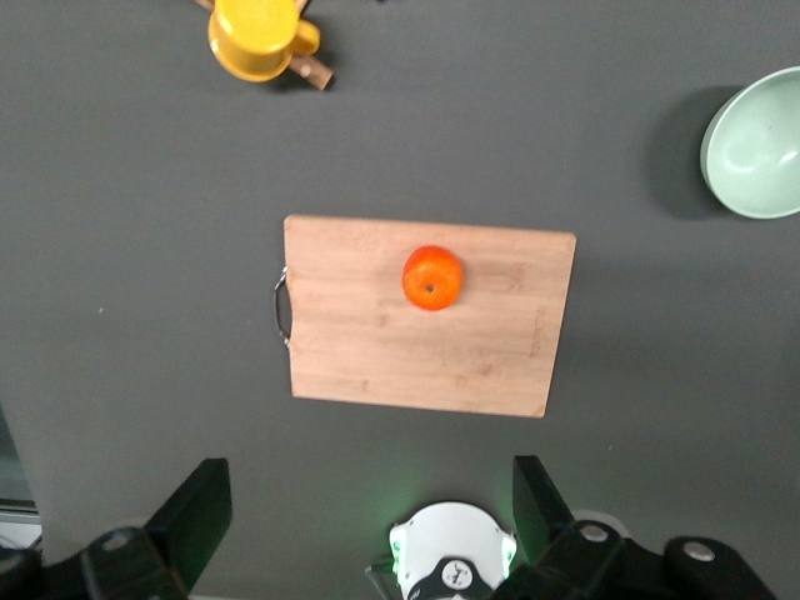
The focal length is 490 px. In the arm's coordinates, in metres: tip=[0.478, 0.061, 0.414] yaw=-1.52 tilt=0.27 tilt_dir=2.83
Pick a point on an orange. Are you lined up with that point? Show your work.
Orange: pixel (431, 271)
Spot straight below the gripper: (429, 238)
Offset right in the picture ≈ 0.005 m
Offset up in the picture ≈ -0.024 m
Picture right, in the arm's axes = (cos(yaw), sin(yaw)) = (cos(-1.52), sin(-1.52)) = (0.051, -0.999)
Picture up, in the arm's axes = (-sin(yaw), cos(yaw)) = (0.999, 0.051)
Move = offset right × picture right + offset up × picture up = 0.005 × (0.051, -0.999) + (-0.024) × (0.999, 0.051) = (-0.024, -0.006) m
Target = tip + move = (0.478, 0.061) + (-0.024, -0.006) = (0.454, 0.055) m
Length of the move = √((-0.024)² + (-0.006)²) = 0.025 m
Lined up (within 0.02 m)? 0.025 ≥ 0.02, so no
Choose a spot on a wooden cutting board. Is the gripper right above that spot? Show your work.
Wooden cutting board: pixel (479, 355)
Spot straight below the gripper: (429, 238)
Offset right in the picture ≈ 0.061 m
Offset up in the picture ≈ -0.147 m
Picture right, in the arm's axes = (cos(yaw), sin(yaw)) = (cos(-1.52), sin(-1.52)) = (0.051, -0.999)
Picture up, in the arm's axes = (-sin(yaw), cos(yaw)) = (0.999, 0.051)
Move = offset right × picture right + offset up × picture up = 0.061 × (0.051, -0.999) + (-0.147) × (0.999, 0.051) = (-0.144, -0.068) m
Target = tip + move = (0.478, 0.061) + (-0.144, -0.068) = (0.334, -0.007) m
Length of the move = √((-0.144)² + (-0.068)²) = 0.159 m
Lined up (within 0.02 m)? 0.159 ≥ 0.02, so no
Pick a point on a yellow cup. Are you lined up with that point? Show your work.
Yellow cup: pixel (254, 34)
Spot straight below the gripper: (429, 238)
Offset right in the picture ≈ -0.140 m
Offset up in the picture ≈ 0.195 m
Picture right, in the arm's axes = (cos(yaw), sin(yaw)) = (cos(-1.52), sin(-1.52)) = (0.051, -0.999)
Picture up, in the arm's axes = (-sin(yaw), cos(yaw)) = (0.999, 0.051)
Move = offset right × picture right + offset up × picture up = -0.140 × (0.051, -0.999) + 0.195 × (0.999, 0.051) = (0.188, 0.150) m
Target = tip + move = (0.478, 0.061) + (0.188, 0.150) = (0.666, 0.211) m
Length of the move = √(0.188² + 0.150²) = 0.241 m
Lined up (within 0.02 m)? 0.241 ≥ 0.02, so no
